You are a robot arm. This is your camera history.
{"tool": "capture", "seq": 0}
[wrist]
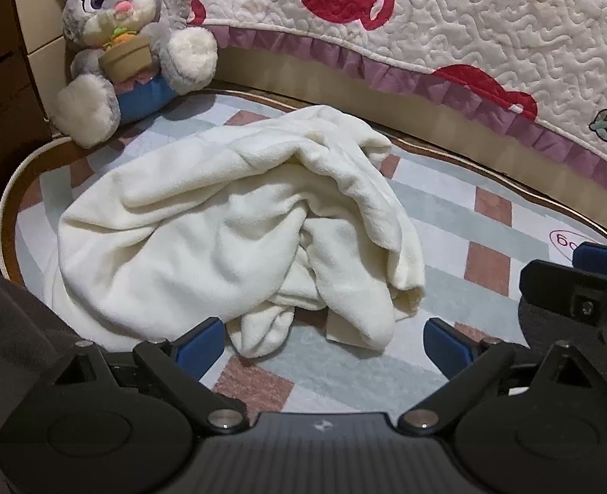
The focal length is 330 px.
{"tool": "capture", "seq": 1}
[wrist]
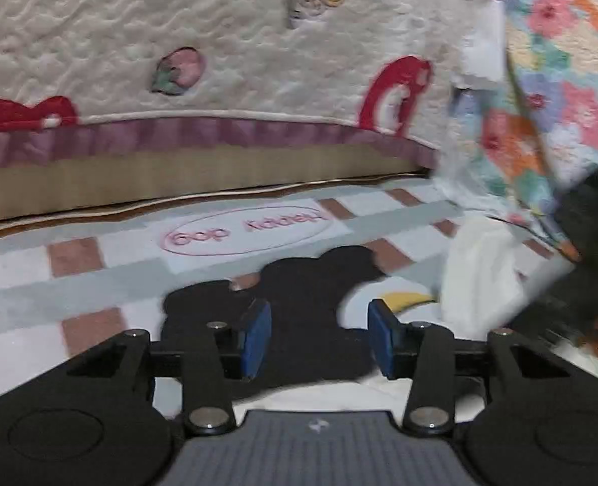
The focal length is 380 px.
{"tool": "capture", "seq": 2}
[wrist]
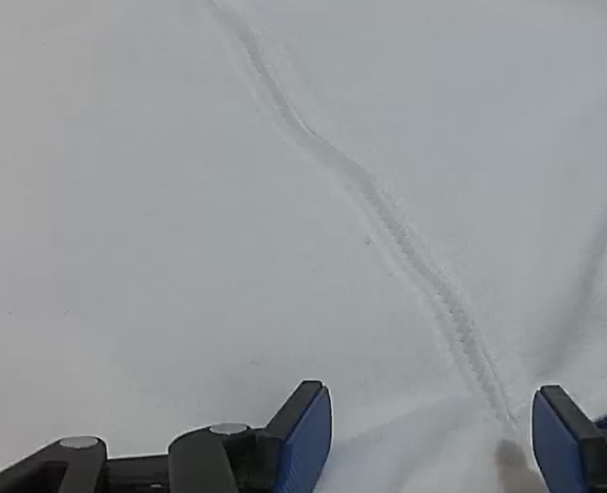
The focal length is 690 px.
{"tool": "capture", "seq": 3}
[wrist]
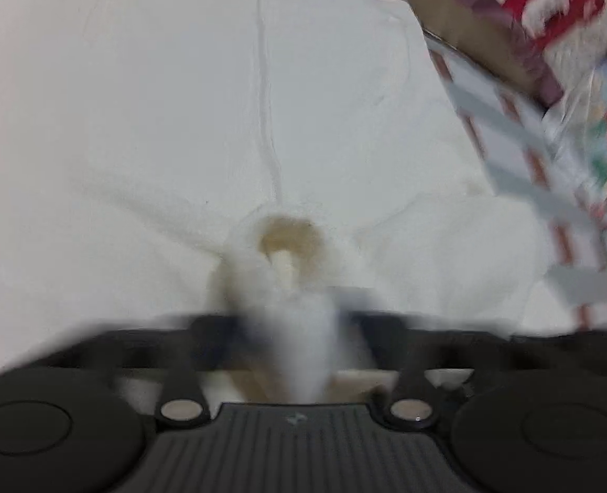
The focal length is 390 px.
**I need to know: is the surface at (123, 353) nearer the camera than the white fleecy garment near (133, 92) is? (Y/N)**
Y

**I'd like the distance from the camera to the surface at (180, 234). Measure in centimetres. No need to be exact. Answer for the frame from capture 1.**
Looking through the camera, the surface at (180, 234) is about 48 centimetres away.

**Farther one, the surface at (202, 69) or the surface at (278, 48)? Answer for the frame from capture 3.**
Between the surface at (202, 69) and the surface at (278, 48), the more distant from the lens is the surface at (278, 48).

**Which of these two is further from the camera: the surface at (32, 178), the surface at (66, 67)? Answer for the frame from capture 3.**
Of the surface at (32, 178) and the surface at (66, 67), the more distant from the viewpoint is the surface at (66, 67).

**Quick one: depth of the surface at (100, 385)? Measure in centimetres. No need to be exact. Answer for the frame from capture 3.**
The distance between the lens and the surface at (100, 385) is 6 centimetres.

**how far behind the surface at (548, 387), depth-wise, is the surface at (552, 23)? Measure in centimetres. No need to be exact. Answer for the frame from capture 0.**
Relative to the surface at (548, 387), the surface at (552, 23) is further back by 24 centimetres.

